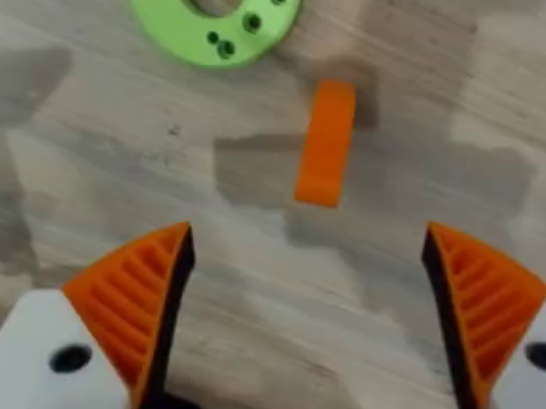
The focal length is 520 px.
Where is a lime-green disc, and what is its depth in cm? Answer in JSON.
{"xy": [219, 43], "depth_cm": 27.1}
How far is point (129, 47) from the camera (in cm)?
29.5
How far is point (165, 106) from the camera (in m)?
0.307
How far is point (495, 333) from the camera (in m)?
0.129
